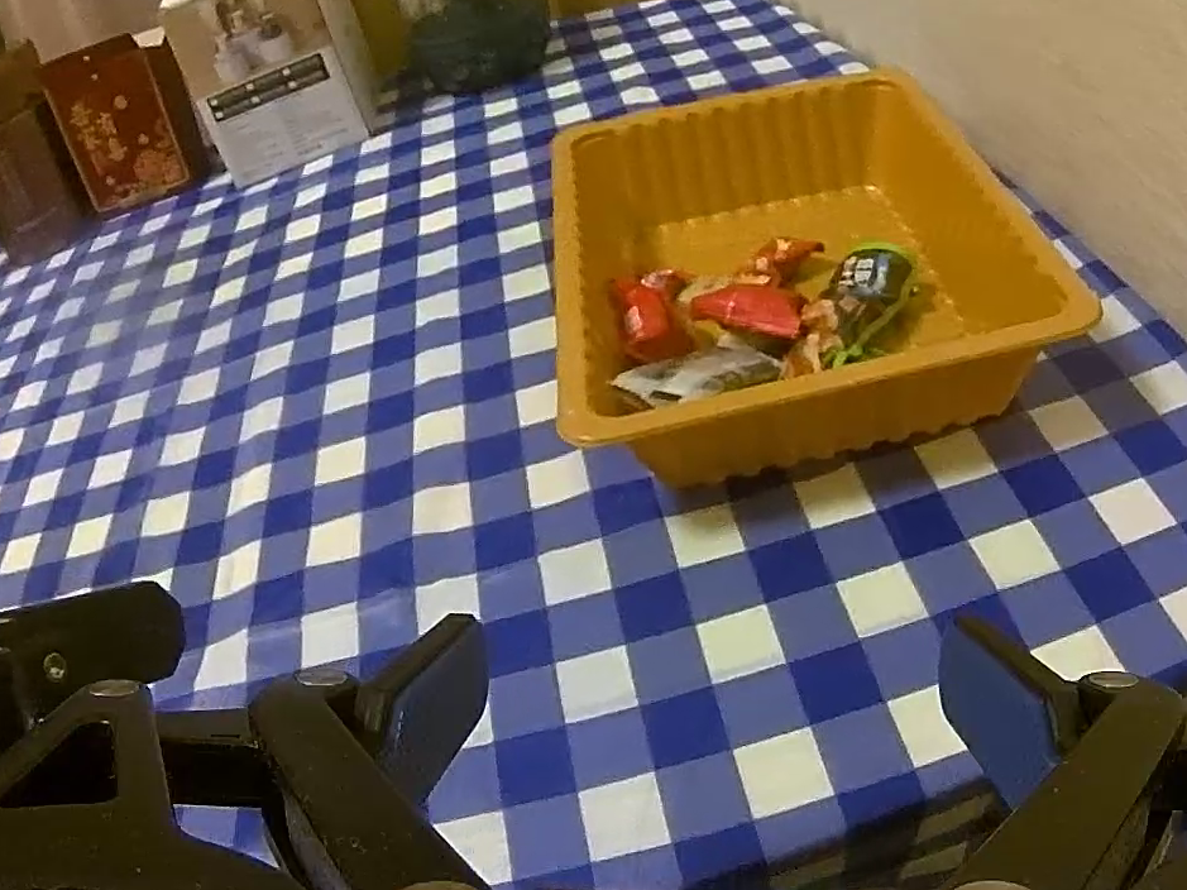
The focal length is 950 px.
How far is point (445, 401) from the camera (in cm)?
47.7
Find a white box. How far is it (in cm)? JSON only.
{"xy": [263, 29], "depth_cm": 66.7}
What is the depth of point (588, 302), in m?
0.41
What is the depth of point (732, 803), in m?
0.29
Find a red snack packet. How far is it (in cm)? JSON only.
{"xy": [755, 310], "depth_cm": 42.7}
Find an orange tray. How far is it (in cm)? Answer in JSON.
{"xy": [840, 161], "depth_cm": 56.1}
